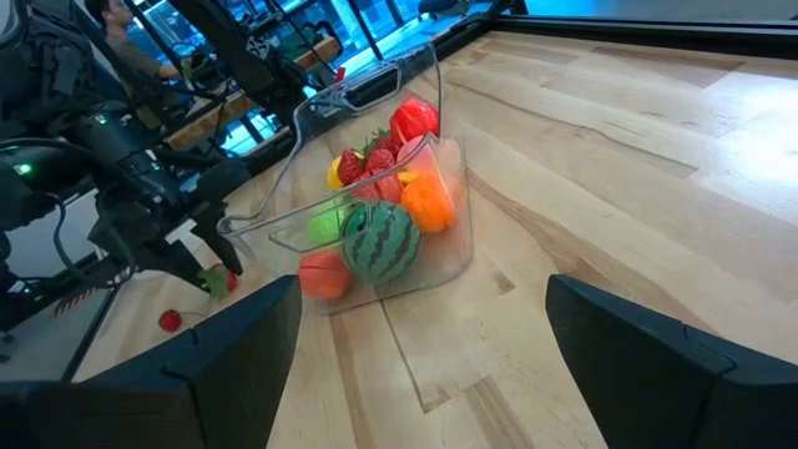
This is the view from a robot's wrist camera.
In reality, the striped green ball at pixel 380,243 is 2 inches wide.
